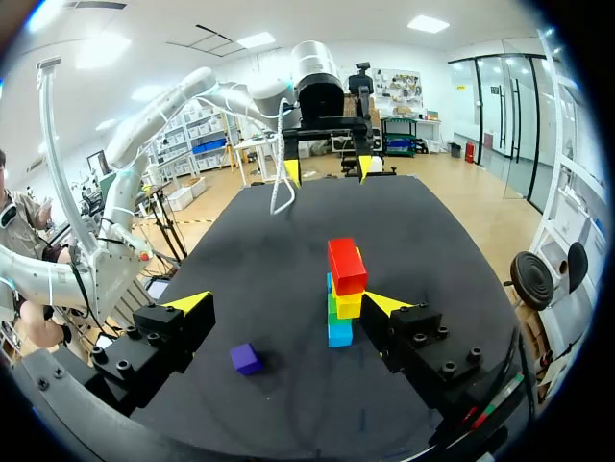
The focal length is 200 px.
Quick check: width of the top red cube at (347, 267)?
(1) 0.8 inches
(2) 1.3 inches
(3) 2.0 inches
(2) 1.3 inches

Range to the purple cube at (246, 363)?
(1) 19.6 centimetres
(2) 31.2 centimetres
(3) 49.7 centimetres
(1) 19.6 centimetres

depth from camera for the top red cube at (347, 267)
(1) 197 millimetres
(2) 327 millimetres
(1) 197 millimetres

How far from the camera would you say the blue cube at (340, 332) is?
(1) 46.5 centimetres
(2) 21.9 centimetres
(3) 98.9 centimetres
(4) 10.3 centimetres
(2) 21.9 centimetres

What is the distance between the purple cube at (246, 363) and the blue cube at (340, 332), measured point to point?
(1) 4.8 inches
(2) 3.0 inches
(1) 4.8 inches

